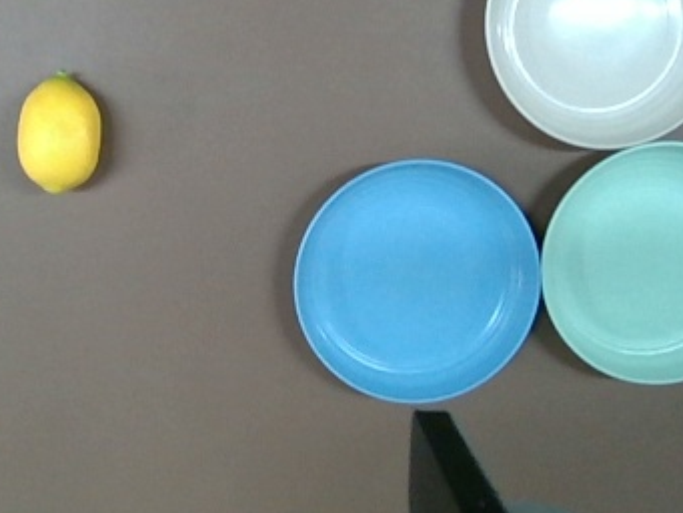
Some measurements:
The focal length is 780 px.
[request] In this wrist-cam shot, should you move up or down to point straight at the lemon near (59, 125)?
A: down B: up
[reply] B
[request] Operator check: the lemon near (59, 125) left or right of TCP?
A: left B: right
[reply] A
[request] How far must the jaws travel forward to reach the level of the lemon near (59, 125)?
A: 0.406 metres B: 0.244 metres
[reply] A
